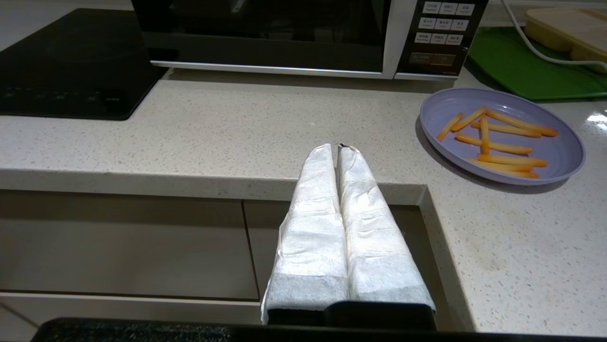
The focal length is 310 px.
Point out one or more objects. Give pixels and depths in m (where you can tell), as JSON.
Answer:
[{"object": "green tray", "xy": [526, 66]}, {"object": "keypad", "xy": [440, 33], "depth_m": 0.415}]

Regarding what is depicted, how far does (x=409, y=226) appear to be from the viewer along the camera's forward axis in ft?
1.285

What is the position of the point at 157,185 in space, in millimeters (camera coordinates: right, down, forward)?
(-173, 15, 357)

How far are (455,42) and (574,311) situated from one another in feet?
1.128

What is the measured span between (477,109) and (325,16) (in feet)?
0.826

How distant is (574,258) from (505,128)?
0.628ft

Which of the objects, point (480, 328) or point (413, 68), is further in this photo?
point (413, 68)

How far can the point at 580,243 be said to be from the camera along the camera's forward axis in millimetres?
289

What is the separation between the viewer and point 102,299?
57.4cm

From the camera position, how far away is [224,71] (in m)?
0.515

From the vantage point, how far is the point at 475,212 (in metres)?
0.315

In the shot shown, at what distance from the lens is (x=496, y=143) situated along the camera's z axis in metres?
0.386

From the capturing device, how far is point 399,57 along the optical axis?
1.444ft

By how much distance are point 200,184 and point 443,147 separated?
0.931 ft

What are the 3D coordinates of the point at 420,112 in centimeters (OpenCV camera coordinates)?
(14.8, -7.7, 39.0)

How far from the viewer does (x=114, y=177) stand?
13.92 inches

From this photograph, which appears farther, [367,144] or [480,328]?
[367,144]

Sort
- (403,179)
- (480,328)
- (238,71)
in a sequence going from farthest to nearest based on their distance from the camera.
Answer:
(238,71) > (403,179) > (480,328)
